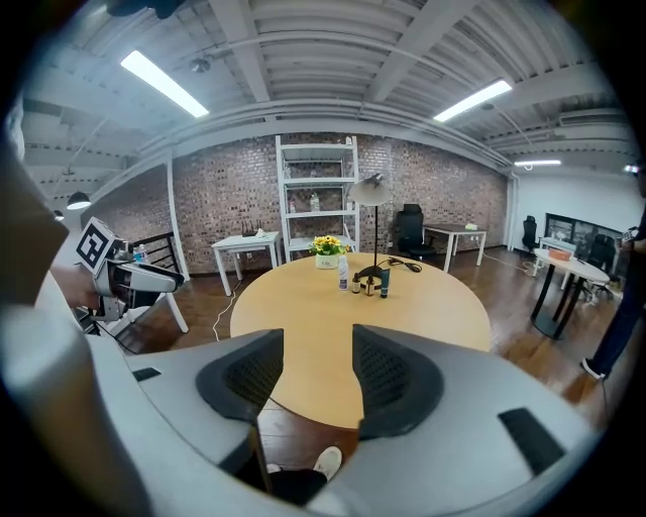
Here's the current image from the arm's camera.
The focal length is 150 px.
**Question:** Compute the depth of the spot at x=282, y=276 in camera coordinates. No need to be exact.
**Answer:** Approx. 0.8 m

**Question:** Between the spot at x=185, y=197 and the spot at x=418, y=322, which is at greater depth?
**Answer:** The spot at x=185, y=197

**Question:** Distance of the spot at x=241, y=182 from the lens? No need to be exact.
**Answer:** Approx. 2.3 m

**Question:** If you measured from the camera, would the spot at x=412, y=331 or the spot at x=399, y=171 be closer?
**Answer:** The spot at x=412, y=331

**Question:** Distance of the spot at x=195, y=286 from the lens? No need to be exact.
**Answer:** Approx. 2.3 m

